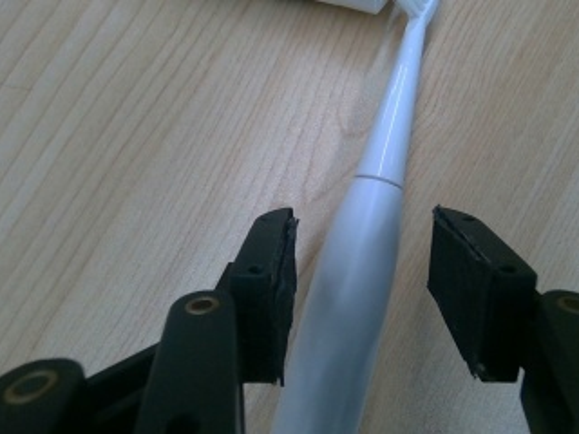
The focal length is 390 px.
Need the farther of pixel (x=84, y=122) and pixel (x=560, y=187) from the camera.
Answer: pixel (x=84, y=122)
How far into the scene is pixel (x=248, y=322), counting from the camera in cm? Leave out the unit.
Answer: 7.4
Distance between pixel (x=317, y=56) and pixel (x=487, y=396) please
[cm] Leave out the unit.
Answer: 13.0
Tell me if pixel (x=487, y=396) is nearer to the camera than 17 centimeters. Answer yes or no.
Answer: Yes
